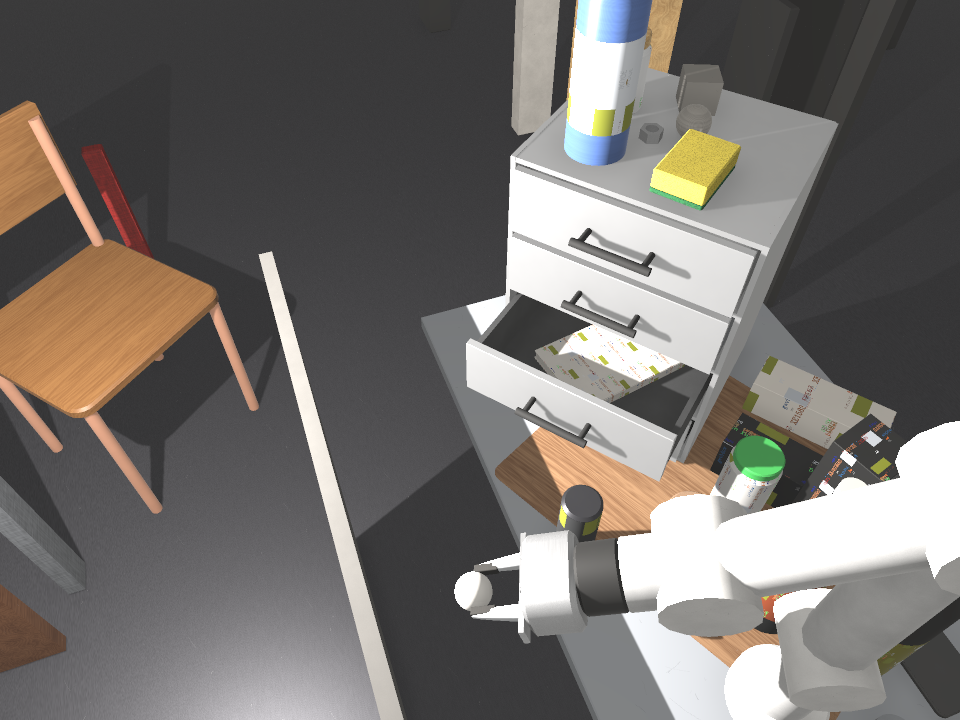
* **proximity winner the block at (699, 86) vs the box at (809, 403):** The block
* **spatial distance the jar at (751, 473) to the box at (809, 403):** 23.7 centimetres
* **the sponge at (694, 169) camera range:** 81.1 centimetres
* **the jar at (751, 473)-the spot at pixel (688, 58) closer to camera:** The jar at (751, 473)
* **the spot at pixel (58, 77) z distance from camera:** 330.8 centimetres
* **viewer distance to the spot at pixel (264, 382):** 216.3 centimetres
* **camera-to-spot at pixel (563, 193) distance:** 86.1 centimetres
